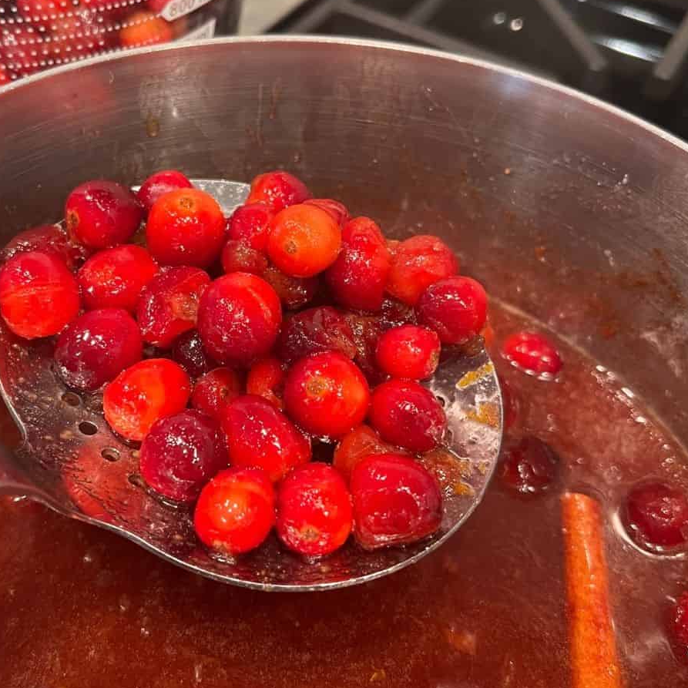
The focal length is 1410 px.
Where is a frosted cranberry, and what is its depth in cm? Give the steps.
Pixel: (182, 454)
Edge pixels: (154, 491), (213, 418)
Size in the image = √((213 - 154)² + (491 - 418)²) = 94 px
Actual size ≈ 1.8 cm
Distance = focal length · actual size / size in the image = 1410 · 1.8 / 94 = 27.0 cm
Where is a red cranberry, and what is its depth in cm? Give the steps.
Pixel: (394, 501)
Edge pixels: (370, 456), (414, 541)
Size in the image = √((414 - 370)² + (541 - 456)²) = 96 px
Actual size ≈ 1.8 cm
Distance = focal length · actual size / size in the image = 1410 · 1.8 / 96 = 26.4 cm
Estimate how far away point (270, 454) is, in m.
0.268
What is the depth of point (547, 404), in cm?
32.0
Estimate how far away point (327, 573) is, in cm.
26.8
